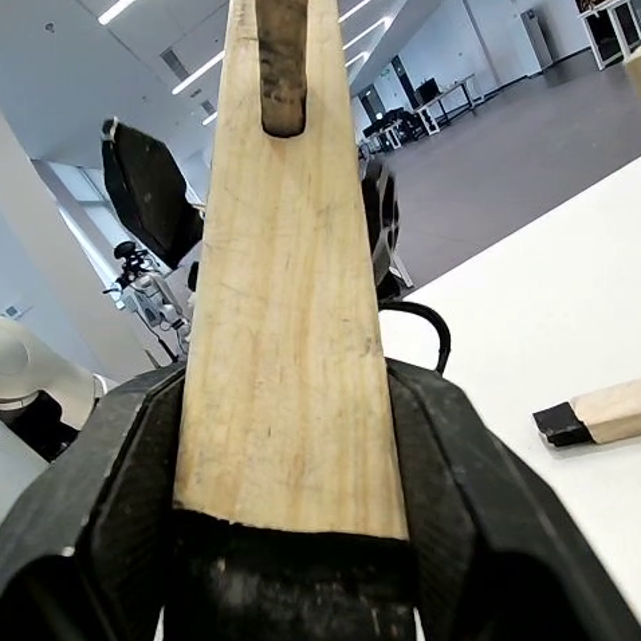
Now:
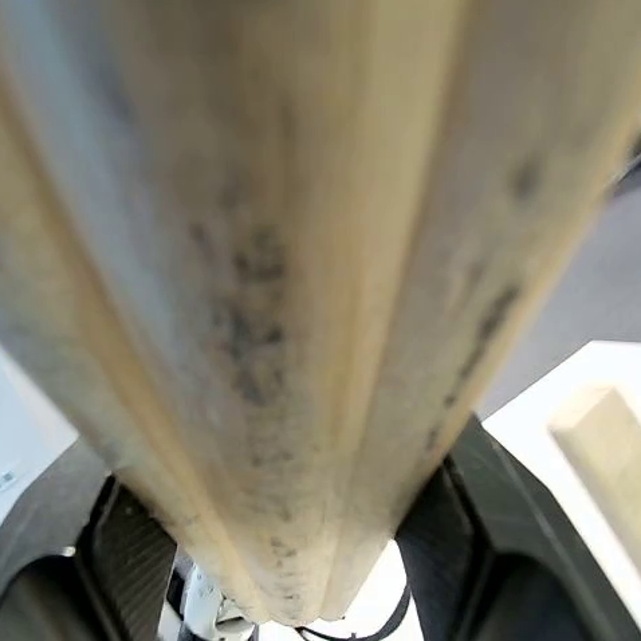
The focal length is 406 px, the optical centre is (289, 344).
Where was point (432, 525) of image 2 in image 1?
on the gripper
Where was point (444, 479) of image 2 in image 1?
on the gripper
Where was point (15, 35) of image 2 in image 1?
out of view
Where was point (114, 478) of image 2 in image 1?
on the gripper
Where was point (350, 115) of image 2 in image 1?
out of view
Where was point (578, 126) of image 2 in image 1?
out of view
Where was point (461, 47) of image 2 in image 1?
out of view
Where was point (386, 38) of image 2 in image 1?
out of view
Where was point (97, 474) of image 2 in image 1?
on the gripper
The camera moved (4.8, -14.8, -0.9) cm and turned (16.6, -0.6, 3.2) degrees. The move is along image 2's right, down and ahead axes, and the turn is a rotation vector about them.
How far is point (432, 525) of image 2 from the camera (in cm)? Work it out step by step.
In image 1: it moves with the camera, so can't triangulate
Estimated depth ~ 6.4 cm
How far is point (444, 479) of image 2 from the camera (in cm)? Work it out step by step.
In image 1: it moves with the camera, so can't triangulate
Estimated depth ~ 6.1 cm
